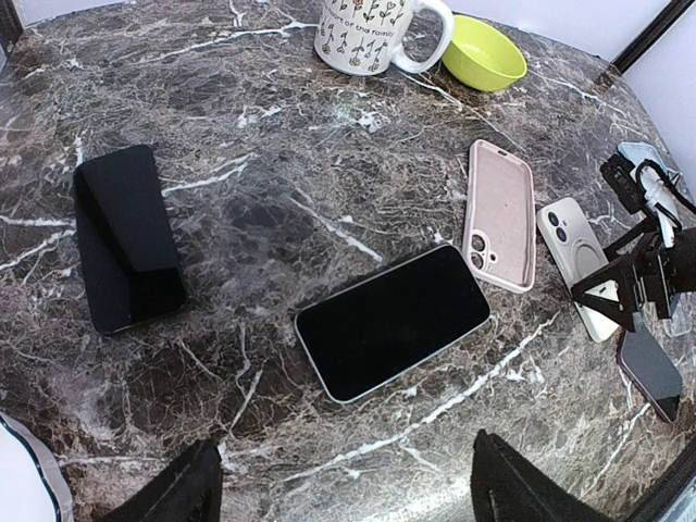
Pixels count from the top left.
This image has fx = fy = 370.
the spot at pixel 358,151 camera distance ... 317 millimetres
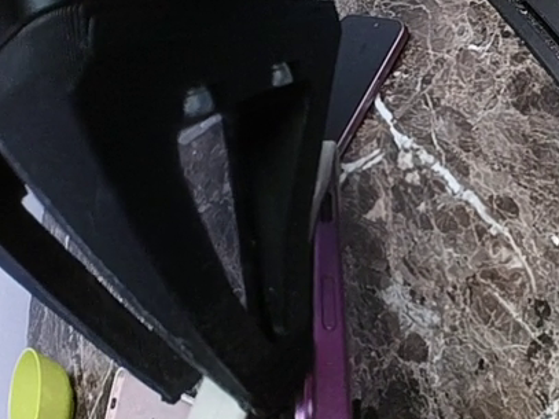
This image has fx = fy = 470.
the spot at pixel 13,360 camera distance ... 611 millimetres
